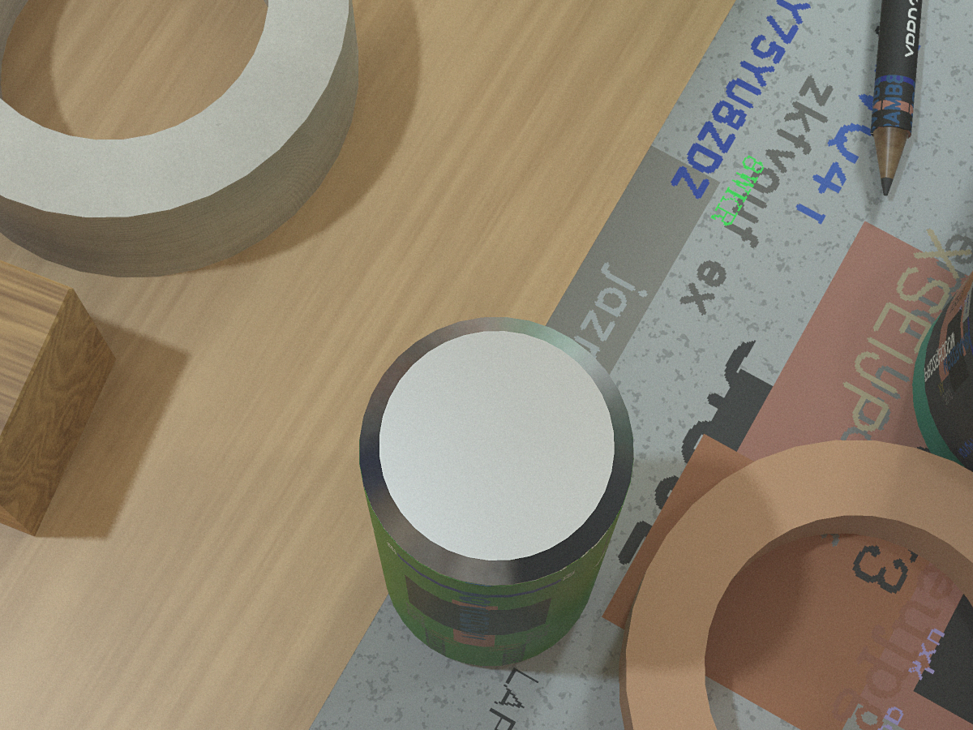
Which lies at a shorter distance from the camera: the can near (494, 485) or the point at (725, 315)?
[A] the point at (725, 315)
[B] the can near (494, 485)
[B] the can near (494, 485)
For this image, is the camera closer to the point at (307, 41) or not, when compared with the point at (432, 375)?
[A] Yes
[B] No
[B] No
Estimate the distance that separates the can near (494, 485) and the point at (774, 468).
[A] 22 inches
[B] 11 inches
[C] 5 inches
[C] 5 inches
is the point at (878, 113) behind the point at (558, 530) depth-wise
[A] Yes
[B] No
[A] Yes
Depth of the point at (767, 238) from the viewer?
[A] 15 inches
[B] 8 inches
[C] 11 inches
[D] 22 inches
[D] 22 inches
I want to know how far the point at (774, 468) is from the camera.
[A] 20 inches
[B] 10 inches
[A] 20 inches
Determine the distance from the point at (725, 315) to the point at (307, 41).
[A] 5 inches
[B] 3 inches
[A] 5 inches
